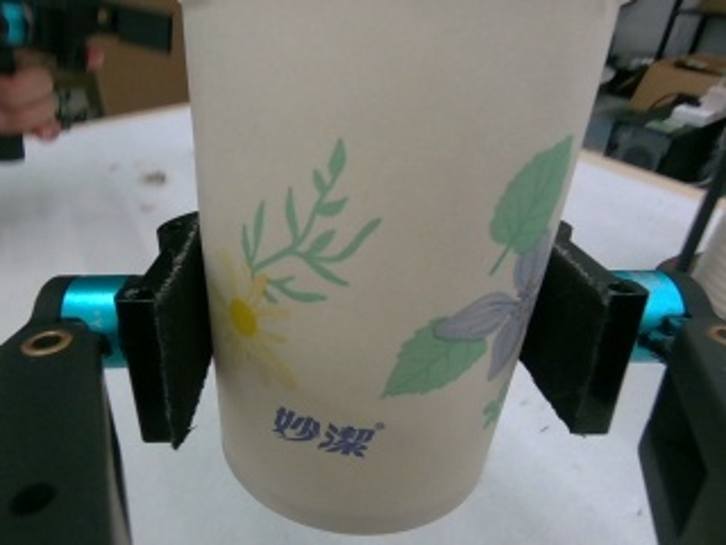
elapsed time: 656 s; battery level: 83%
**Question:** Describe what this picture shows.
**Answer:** A gripper with black pads and shiny blue fittings holds a pale cup decorated with flowers, green leaves and dark Chinese characters, while part of a hand and similar equipment show in the background.

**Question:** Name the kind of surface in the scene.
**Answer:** It is a white tabletop.

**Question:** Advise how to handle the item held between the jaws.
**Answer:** Squeeze it gently and evenly from both sides so that its thin wall doesn't buckle, and keep it upright.

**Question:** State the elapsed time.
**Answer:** 656 s

**Question:** Guess how far the paper cup at (384, 228) is from the lens. Give it in cm. A rough figure will do. Return JSON.
**Answer:** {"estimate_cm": 6}

